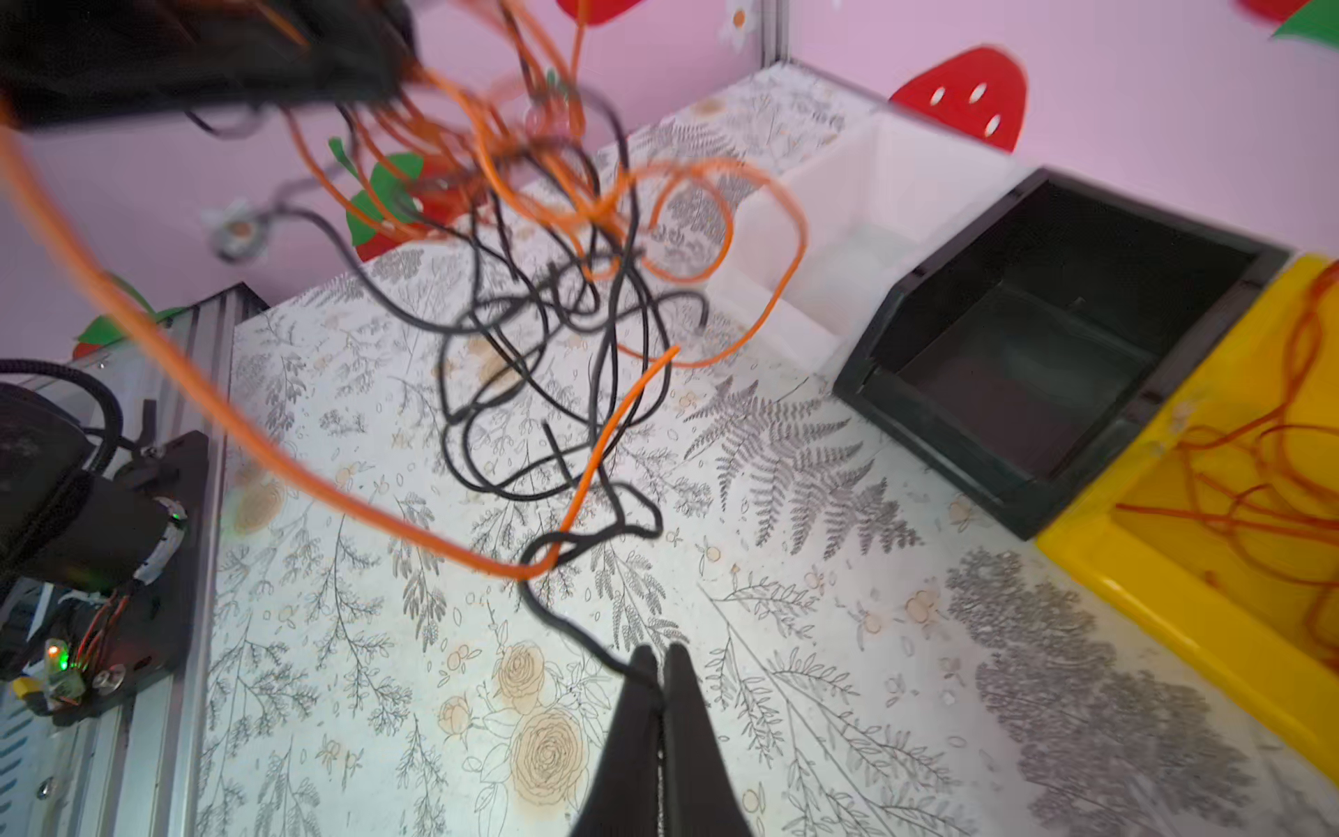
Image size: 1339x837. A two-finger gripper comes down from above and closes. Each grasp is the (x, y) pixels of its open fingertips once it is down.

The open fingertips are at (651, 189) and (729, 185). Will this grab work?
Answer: Yes

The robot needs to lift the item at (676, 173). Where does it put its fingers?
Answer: [[655, 197], [727, 191]]

